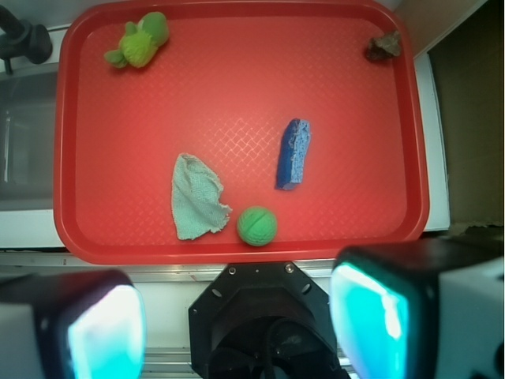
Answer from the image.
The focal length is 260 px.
Need the blue sponge's length. (in millimeters) Reply in plain English. Approximately 73 mm.
The blue sponge — how wide is it in reality in millimeters? Reply in plain English. Just about 27 mm.
Say which is nearer to the lens: the tray or the pale blue-green cloth. Reply in plain English. The pale blue-green cloth.
How wide is the teal dimpled ball, so I know how far to open the claw in millimeters? Reply in plain English. Something like 40 mm.
